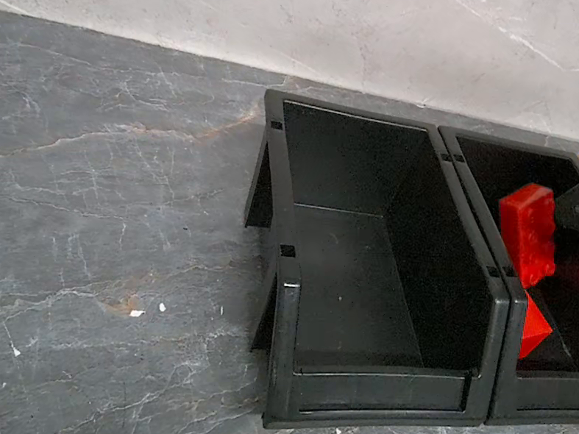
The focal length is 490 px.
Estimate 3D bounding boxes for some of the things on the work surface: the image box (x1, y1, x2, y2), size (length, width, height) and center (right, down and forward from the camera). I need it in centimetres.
- black plastic bin: [246, 90, 511, 427]; [17.5, 12.5, 8.0]; [3.7, 2.8, 28.8] cm

